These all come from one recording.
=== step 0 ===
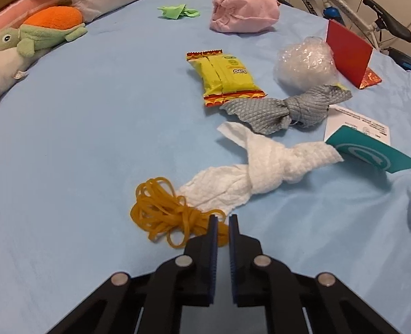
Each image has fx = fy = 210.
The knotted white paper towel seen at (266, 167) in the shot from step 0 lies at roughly 14.3 centimetres from the camera.
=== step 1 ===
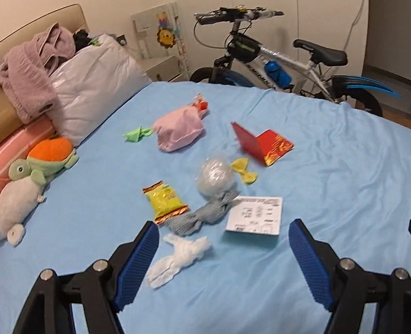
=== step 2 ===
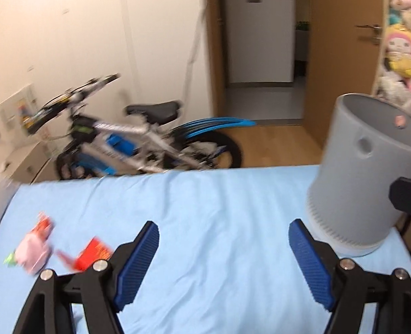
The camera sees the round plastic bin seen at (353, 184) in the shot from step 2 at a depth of 27.8 centimetres.
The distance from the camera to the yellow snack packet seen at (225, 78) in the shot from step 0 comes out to 19.8 centimetres.
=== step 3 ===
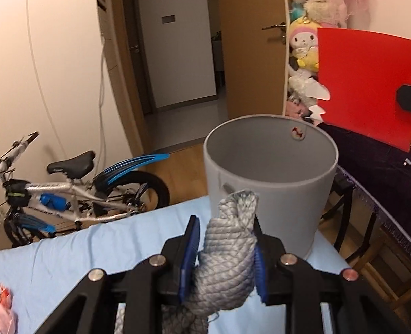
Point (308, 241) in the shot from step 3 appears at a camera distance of 33.7 centimetres.
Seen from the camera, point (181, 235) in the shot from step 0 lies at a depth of 14.2 centimetres.
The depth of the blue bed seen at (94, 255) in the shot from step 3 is 50.3 centimetres.
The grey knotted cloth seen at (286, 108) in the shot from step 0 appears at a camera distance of 18.0 centimetres.
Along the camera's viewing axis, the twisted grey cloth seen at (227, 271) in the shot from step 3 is 8.3 centimetres out.
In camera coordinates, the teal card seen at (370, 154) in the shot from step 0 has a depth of 14.8 centimetres.
